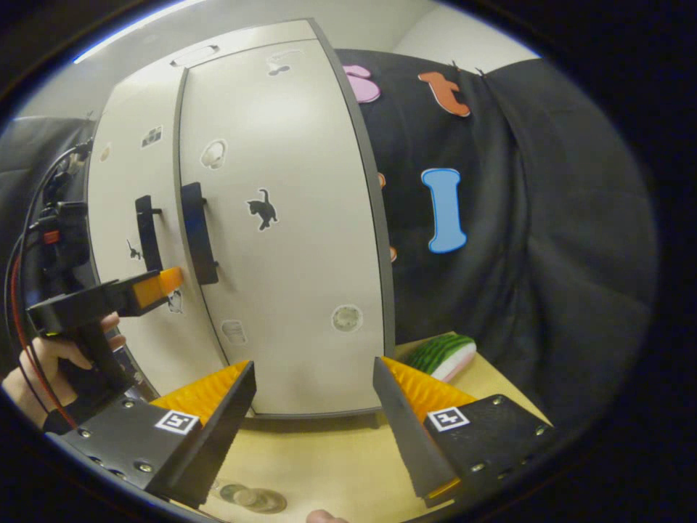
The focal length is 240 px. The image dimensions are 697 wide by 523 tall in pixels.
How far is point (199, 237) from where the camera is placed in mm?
257

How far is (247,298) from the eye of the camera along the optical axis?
0.295 metres

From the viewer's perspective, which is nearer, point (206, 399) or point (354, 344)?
point (206, 399)

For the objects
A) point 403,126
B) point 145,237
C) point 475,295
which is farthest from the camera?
point 475,295

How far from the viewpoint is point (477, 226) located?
69.3 centimetres

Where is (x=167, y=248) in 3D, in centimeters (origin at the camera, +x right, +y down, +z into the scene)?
(-23.9, -2.1, 24.0)

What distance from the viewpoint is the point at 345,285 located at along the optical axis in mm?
308

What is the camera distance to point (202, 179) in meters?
0.252

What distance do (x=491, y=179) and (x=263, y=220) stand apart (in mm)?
762

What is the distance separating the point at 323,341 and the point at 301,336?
0.110ft

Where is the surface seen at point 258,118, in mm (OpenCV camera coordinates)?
(-113, -228, 246)

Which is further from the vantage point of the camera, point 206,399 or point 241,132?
point 241,132

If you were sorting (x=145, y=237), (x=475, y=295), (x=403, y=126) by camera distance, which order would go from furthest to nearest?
(x=475, y=295)
(x=403, y=126)
(x=145, y=237)

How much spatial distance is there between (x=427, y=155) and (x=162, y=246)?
0.734 meters

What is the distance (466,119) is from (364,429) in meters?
1.082

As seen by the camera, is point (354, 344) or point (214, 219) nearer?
point (214, 219)

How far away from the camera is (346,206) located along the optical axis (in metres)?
0.288

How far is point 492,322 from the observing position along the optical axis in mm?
785

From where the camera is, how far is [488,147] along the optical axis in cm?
61.8

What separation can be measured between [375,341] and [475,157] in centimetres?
73.5

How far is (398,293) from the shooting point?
74.2 centimetres

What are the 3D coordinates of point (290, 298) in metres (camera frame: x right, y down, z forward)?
(-0.077, 0.058, 0.303)

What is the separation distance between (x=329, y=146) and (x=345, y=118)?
55 millimetres
